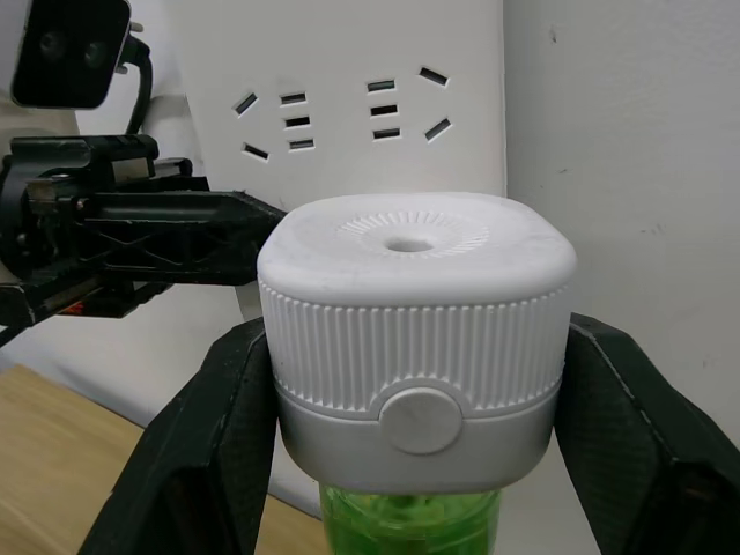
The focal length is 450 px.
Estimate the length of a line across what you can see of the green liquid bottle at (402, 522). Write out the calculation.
Real size ≈ 3.8 cm
Edges: (324, 520), (496, 526)
Size in the image = √((496 - 324)² + (526 - 520)²) = 172 px
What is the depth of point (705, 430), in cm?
6.1
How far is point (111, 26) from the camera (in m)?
0.13
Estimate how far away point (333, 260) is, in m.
0.07
